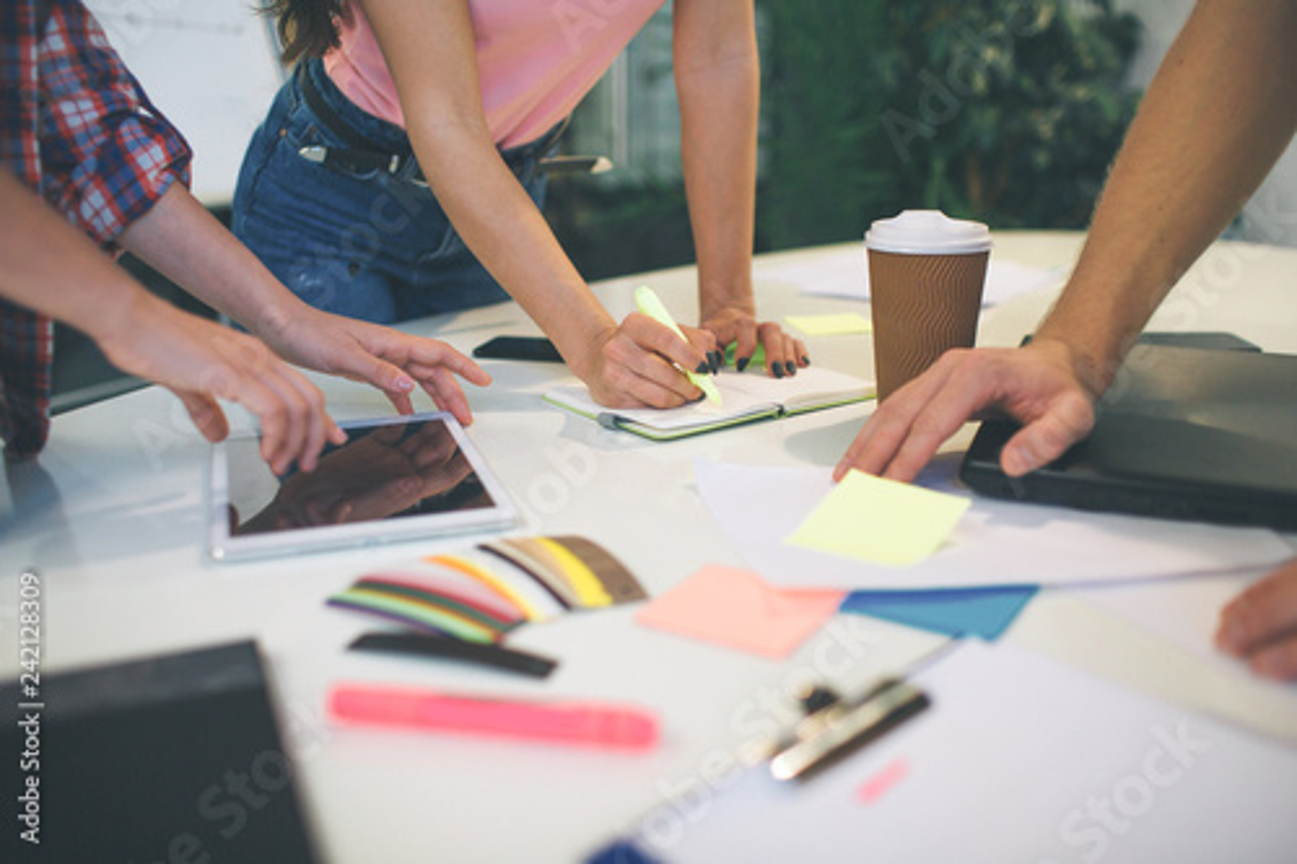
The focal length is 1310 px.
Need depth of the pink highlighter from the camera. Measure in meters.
0.550

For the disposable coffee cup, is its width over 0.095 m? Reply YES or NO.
NO

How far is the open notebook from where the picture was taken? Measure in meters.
0.930

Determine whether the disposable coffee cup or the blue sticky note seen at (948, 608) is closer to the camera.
blue sticky note

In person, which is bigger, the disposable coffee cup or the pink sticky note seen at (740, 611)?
disposable coffee cup

